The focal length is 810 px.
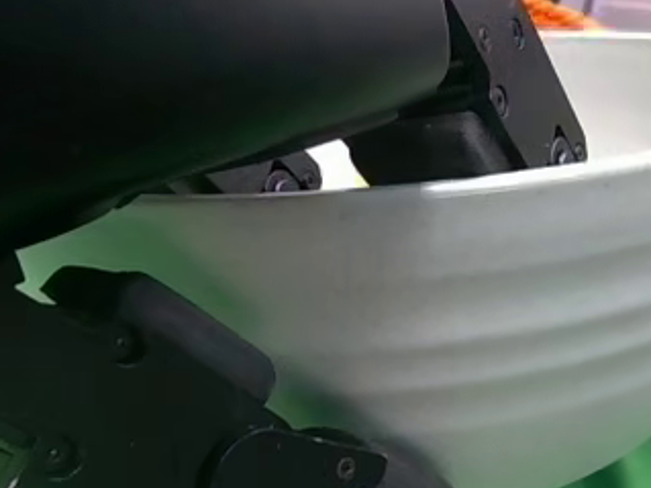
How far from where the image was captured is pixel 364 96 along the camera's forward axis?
93mm

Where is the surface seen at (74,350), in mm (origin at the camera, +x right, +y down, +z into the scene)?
(-27, 12, 93)

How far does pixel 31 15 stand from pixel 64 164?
0.012m

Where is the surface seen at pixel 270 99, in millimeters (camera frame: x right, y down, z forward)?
(-5, -14, 84)

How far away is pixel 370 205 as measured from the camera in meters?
0.117

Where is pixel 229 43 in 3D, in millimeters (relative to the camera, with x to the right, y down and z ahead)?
(-9, -19, 80)

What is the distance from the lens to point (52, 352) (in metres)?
0.091

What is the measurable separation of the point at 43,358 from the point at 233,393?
2.4cm

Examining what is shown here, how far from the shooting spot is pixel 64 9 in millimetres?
71

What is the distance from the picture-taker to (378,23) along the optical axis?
92 mm

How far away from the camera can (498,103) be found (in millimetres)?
131

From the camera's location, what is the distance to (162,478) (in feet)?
0.323

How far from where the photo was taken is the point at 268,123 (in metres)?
0.085

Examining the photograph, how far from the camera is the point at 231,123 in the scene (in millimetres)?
82
